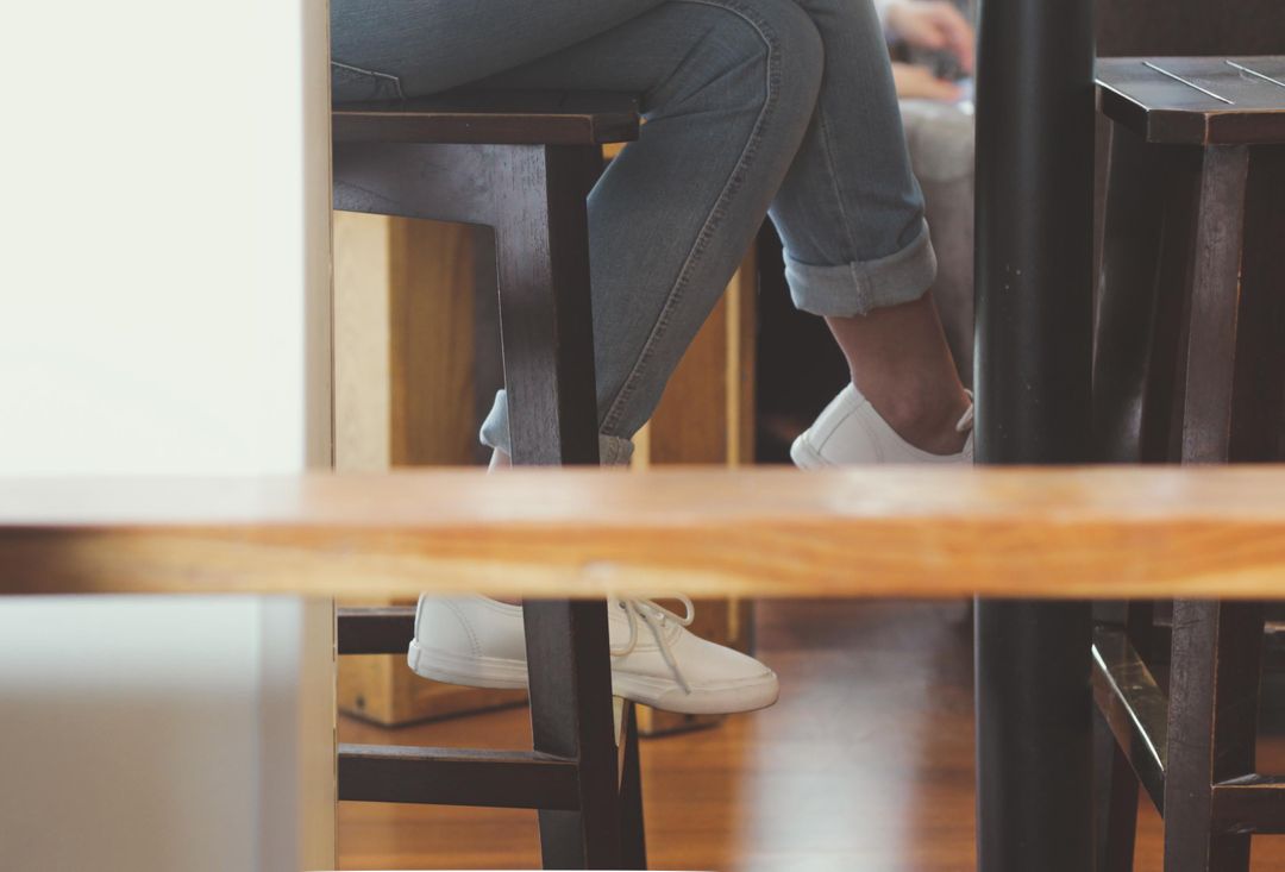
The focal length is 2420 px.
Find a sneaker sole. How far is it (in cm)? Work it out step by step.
Position in the image: (620, 684)
Edge pixels: (406, 662), (771, 703)
Apparent size = sqrt((771 - 406)**2 + (703 - 662)**2) = 367 px
Physical size ~ 26.4 cm
Distance from the camera = focal length * physical size / apparent size = 2420 * 26.4 / 367 = 174.1 cm
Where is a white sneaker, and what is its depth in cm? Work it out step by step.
Position in the image: (635, 654)
Edge pixels: (417, 631), (776, 679)
Apparent size = sqrt((776 - 417)**2 + (679 - 631)**2) = 362 px
Physical size ~ 26.2 cm
Distance from the camera = focal length * physical size / apparent size = 2420 * 26.2 / 362 = 175.1 cm
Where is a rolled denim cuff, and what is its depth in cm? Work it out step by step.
Position in the image: (864, 281)
Edge pixels: (790, 295), (935, 268)
Apparent size = sqrt((935 - 790)**2 + (295 - 268)**2) = 147 px
Physical size ~ 10.8 cm
Distance from the camera = focal length * physical size / apparent size = 2420 * 10.8 / 147 = 177.8 cm
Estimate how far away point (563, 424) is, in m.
1.548
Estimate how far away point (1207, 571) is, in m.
0.924
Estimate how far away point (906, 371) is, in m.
1.818
